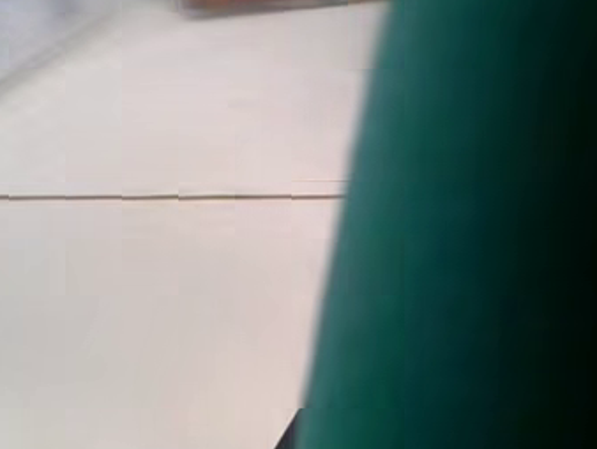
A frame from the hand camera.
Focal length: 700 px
Q1. How far does the spot at (x=474, y=205) lie from the point of view of this shot?
[A] 12.3 cm [B] 37.2 cm [C] 7.1 cm [D] 21.4 cm
A1. [C]

Q2. Depth estimate for the spot at (x=569, y=285), please.
[A] 4.8 cm [B] 2.9 cm [C] 7.9 cm [D] 1.7 cm
A2. [A]

Q3. Depth of the spot at (x=520, y=38) from the viewer?
[A] 9.5 cm [B] 4.9 cm
A3. [B]

Q4. Camera-to-spot at (x=548, y=91) range?
[A] 6.7 cm [B] 4.6 cm [C] 9.6 cm [D] 3.2 cm
A4. [B]

Q5. For this image, determine the depth of the spot at (x=543, y=428).
[A] 2.4 cm [B] 4.8 cm
A5. [B]

